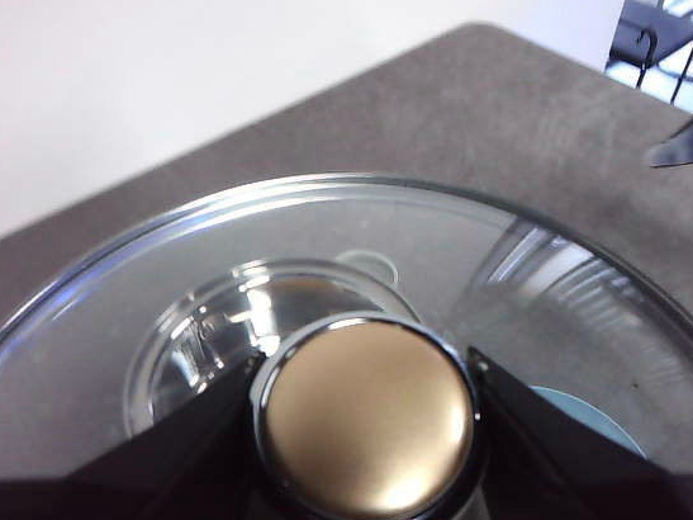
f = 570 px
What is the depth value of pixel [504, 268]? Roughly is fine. about 22 cm
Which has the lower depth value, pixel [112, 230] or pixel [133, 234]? pixel [133, 234]
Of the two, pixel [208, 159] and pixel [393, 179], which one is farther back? pixel [208, 159]
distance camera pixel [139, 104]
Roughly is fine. about 78 cm
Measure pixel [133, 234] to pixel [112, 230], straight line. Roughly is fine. about 62 cm
